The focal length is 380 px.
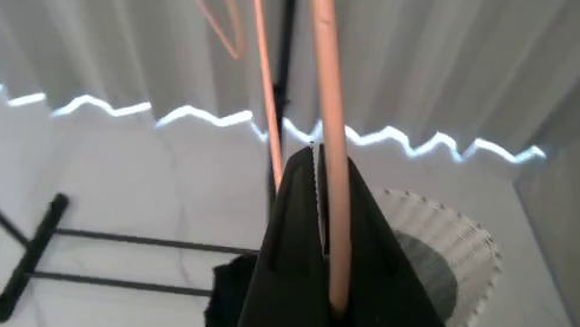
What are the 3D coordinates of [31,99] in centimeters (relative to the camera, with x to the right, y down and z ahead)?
(-102.1, -25.1, 147.3)

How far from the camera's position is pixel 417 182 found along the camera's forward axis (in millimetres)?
1441

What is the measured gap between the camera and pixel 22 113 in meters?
1.44

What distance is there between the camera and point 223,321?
67.1 centimetres

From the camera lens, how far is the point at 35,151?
1351mm

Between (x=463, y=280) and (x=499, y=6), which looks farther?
(x=499, y=6)

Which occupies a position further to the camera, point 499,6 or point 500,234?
point 500,234

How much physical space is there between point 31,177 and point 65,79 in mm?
389

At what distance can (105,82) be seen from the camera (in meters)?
1.39

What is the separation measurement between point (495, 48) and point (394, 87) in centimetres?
32.9

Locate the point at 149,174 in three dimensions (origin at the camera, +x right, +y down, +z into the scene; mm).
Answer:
(-502, 37, 1345)

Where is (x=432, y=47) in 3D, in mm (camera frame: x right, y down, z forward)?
(447, -365, 1206)

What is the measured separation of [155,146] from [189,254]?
461 mm

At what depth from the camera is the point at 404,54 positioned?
1.23m

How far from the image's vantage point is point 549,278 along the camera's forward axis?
1.25 m

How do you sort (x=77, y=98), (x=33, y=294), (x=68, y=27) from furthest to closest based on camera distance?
(x=77, y=98)
(x=68, y=27)
(x=33, y=294)

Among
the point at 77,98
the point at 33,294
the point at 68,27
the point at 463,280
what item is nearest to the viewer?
the point at 463,280

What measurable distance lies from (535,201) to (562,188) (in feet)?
0.37

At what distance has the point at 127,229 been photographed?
1.21 m

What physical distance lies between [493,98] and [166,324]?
4.204ft

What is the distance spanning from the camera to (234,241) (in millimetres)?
1220

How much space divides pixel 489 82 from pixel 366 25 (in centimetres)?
47.8
